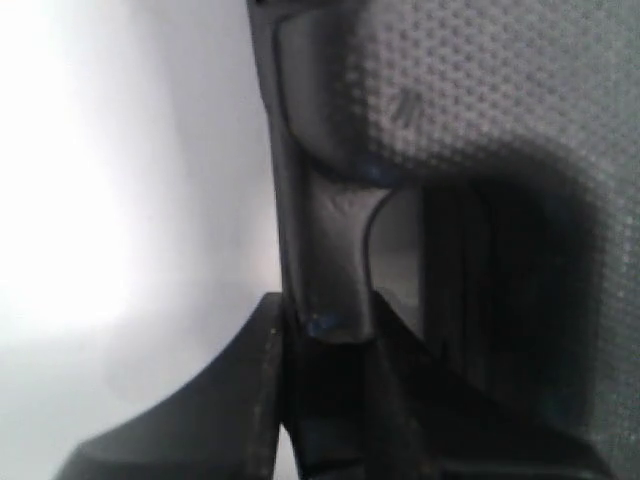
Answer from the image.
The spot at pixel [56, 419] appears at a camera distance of 4.8 inches.
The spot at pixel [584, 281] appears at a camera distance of 3.2 inches.
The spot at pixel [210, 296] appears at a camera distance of 4.9 inches.
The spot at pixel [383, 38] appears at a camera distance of 2.4 inches.
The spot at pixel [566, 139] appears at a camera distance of 2.8 inches.
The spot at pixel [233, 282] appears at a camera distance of 4.9 inches.
